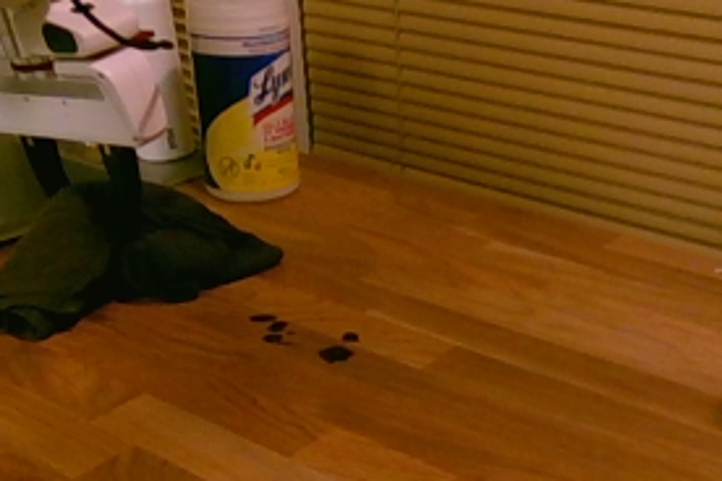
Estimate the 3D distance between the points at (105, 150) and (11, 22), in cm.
12.0
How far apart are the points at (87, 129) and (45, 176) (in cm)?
9.9
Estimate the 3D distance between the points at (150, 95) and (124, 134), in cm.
3.9
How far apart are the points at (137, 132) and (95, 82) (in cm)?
5.1
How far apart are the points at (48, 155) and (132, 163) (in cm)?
9.7
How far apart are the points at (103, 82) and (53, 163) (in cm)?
15.3
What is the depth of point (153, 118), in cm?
84.8
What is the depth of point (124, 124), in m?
0.84
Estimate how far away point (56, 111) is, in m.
0.87
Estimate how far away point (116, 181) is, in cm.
89.4
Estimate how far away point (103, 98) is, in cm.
83.6
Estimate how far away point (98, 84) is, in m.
0.83
